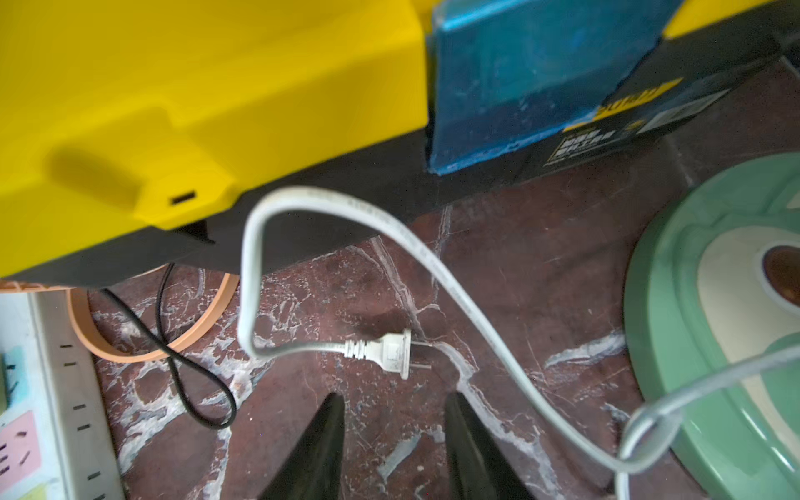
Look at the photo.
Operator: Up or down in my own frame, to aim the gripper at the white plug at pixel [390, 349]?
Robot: down
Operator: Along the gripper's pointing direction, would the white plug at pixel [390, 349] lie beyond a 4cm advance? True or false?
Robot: true
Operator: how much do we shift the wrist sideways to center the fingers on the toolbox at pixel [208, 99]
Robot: left by 1.5in
